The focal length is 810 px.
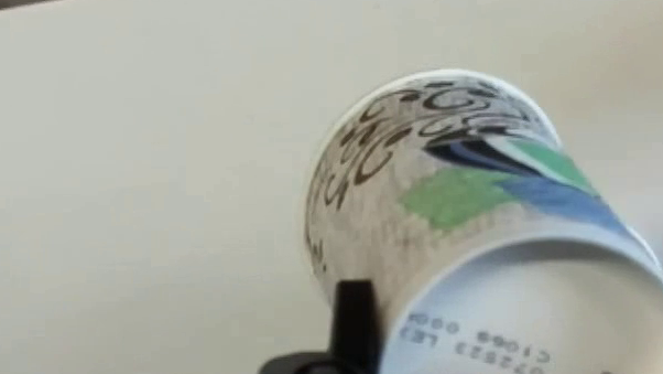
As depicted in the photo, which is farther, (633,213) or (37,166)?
(37,166)

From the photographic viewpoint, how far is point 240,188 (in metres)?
0.420

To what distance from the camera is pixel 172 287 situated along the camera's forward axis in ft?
1.436

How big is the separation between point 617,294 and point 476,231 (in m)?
0.029

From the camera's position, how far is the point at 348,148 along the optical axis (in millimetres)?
220

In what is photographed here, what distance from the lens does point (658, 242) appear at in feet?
1.273

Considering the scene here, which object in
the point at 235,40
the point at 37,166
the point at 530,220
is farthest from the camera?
the point at 37,166

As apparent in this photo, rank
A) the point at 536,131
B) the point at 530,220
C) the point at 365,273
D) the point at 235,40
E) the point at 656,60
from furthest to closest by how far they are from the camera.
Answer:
the point at 235,40
the point at 656,60
the point at 536,131
the point at 365,273
the point at 530,220

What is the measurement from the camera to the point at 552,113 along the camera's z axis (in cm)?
38.5

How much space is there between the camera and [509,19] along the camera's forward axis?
38.0 cm

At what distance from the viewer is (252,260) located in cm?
42.7

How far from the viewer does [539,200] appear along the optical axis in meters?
0.148

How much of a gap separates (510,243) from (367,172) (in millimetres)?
64

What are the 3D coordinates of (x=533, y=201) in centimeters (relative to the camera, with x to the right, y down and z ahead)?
(3.8, 0.3, 14.8)

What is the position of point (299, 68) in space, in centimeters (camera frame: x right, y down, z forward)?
(-1.5, -5.7, 40.2)

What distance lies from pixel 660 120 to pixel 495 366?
0.887ft

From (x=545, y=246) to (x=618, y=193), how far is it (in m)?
0.267

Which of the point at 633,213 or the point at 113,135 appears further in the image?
the point at 113,135

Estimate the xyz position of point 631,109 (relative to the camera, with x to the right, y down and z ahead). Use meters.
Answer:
(0.142, -0.036, 0.378)

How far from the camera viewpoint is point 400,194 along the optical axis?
17.1 cm

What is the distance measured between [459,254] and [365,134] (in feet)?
0.287

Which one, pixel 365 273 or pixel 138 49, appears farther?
pixel 138 49

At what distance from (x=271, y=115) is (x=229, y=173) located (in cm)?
3.8
